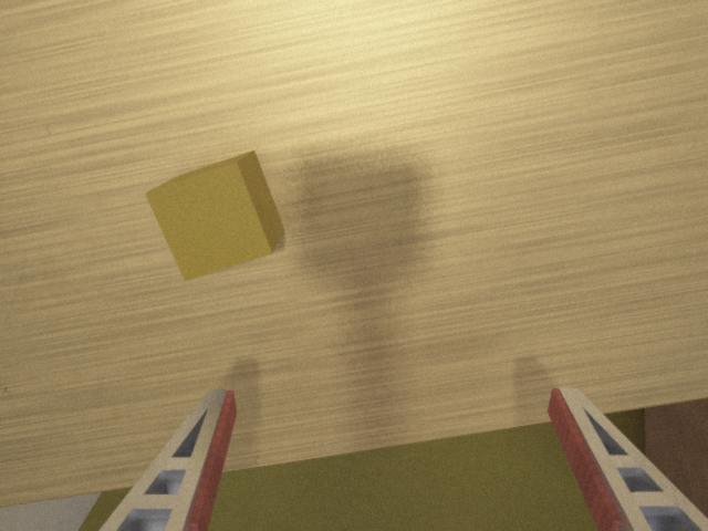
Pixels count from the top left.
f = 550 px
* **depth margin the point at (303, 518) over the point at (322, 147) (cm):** 114.5
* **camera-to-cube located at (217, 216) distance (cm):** 14.2
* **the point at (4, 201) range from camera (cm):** 16.7
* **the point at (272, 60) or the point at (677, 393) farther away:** point at (677, 393)
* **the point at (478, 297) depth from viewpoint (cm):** 17.7
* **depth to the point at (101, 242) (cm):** 17.1
